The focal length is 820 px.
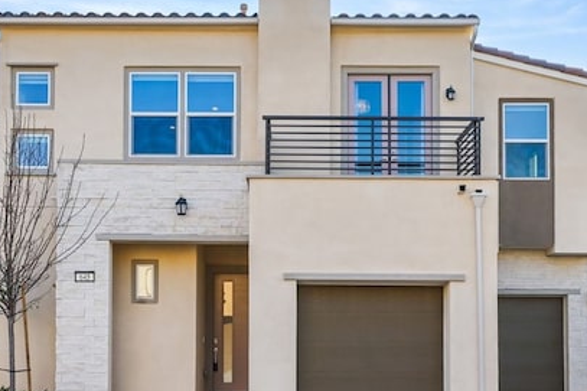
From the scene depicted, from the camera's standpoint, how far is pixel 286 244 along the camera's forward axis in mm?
12149

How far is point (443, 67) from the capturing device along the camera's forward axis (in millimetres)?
14607

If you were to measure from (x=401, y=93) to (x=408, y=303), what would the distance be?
4.14m

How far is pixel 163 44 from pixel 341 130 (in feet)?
11.5

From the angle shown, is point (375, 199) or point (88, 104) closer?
point (375, 199)

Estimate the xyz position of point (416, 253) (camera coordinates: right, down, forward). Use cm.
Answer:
(183, 86, 1214)

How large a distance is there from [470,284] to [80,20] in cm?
810

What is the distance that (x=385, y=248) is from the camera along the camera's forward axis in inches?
478

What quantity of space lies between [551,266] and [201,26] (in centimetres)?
782

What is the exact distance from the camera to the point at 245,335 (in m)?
15.1

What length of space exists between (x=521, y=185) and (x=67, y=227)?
26.5ft

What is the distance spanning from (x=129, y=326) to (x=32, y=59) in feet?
16.6

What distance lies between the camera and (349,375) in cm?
1243

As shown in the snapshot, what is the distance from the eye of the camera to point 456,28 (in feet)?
47.8

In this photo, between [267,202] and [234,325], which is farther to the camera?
[234,325]

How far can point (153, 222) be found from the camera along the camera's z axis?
13311mm

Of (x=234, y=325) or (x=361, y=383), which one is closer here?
(x=361, y=383)

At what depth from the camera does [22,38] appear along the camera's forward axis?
14.6 m

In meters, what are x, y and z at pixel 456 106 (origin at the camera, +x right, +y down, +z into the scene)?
(2.87, -1.58, 14.44)

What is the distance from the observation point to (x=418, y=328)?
491 inches

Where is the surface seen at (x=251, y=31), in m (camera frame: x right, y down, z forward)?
(-0.75, -2.93, 14.60)
